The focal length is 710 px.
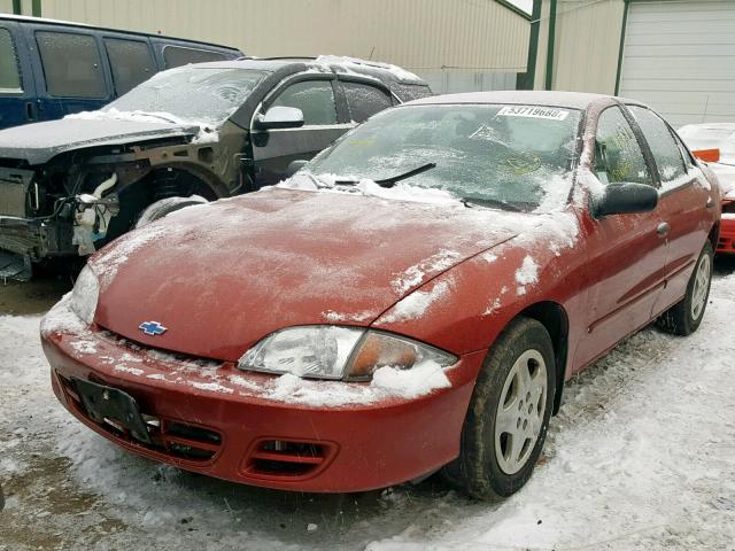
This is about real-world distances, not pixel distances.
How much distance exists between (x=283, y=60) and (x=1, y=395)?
4.01m

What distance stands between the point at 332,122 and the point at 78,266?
243 centimetres

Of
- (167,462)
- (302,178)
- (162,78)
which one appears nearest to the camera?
(167,462)

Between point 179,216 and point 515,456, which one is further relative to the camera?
point 179,216

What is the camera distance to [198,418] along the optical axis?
7.06 feet

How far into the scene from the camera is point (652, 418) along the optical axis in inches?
133

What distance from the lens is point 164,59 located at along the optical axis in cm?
795

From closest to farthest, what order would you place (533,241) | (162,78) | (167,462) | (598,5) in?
(167,462)
(533,241)
(162,78)
(598,5)

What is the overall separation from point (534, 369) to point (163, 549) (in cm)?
147

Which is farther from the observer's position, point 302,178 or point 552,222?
point 302,178

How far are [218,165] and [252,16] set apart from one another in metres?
8.11

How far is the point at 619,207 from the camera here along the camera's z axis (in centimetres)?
308

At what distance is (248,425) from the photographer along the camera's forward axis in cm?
210

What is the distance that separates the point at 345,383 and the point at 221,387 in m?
0.37

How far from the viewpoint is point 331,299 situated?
2268 millimetres

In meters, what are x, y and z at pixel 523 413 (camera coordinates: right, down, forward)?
(0.58, 0.52, 2.66)

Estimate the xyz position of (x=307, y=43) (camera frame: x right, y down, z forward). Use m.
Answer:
(-1.17, -4.50, 13.78)

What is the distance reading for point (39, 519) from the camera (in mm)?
2465

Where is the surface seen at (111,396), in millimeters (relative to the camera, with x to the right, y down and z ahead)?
(-825, 391, 2301)

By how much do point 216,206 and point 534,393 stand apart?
5.51 ft

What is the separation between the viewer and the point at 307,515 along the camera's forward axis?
250 cm

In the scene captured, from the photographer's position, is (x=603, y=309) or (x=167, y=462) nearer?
(x=167, y=462)

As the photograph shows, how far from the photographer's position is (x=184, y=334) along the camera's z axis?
230 centimetres
